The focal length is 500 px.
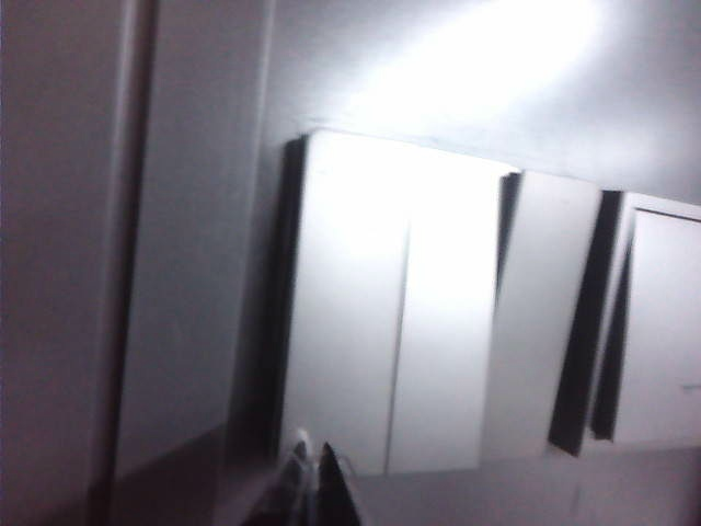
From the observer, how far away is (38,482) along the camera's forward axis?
4.23 inches

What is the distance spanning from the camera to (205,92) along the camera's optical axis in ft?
0.36

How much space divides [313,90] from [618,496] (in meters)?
0.19

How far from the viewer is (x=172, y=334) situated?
0.373 ft

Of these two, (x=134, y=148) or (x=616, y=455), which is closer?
(x=134, y=148)

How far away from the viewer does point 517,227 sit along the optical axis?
14.0 centimetres

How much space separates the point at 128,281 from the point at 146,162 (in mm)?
26

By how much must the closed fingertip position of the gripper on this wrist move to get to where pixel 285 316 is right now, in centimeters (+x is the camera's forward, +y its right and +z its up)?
(2.5, -0.9, 2.5)

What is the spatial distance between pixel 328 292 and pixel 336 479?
0.04 metres

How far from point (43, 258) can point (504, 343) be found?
0.12m

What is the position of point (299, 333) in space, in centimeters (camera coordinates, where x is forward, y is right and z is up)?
(11.6, -1.4, -1.6)

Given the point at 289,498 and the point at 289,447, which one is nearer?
the point at 289,498

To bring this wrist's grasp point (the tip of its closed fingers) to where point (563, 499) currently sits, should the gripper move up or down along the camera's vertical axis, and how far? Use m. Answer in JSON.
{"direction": "down", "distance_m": 0.048}

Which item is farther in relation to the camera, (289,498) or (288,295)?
(288,295)

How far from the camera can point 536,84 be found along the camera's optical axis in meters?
0.15

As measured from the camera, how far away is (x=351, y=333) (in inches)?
4.77

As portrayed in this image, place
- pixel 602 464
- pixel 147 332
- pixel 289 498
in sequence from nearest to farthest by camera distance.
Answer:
pixel 289 498 → pixel 147 332 → pixel 602 464

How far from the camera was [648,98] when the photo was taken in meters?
0.17

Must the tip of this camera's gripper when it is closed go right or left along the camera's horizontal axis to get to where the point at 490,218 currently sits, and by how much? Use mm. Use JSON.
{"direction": "right", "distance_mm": 45}

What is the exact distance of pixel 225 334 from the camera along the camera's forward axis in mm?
117

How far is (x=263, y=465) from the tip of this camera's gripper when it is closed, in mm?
41

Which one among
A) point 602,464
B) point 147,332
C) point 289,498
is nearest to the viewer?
point 289,498

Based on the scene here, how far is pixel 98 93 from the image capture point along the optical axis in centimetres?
10.2

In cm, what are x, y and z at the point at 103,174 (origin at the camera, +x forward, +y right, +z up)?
(10.5, -5.4, 1.9)

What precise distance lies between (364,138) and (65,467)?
0.328 ft

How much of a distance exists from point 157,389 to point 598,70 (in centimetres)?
16.1

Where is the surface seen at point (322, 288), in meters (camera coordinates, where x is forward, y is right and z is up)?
(0.117, -0.009, -0.006)
